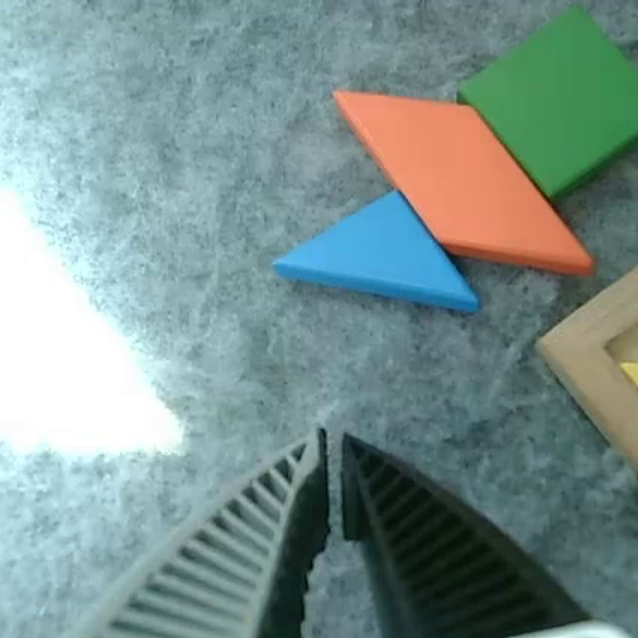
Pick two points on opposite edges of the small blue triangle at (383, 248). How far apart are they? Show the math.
Real size: about 2.3 cm
Opposite edges: (374, 295), (395, 190)
Size in the image = sqrt((395 - 374)^2 + (295 - 190)^2) = 107 px
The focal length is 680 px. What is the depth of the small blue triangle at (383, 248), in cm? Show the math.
Distance = focal length * real size / size in the image = 680 * 2.3 / 107 = 14.6 cm
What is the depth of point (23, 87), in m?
0.161
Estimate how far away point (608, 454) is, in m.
0.137
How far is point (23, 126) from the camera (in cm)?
15.8
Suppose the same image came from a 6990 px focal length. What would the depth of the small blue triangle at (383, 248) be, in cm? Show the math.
Distance = focal length * real size / size in the image = 6990 * 2.3 / 107 = 150.3 cm
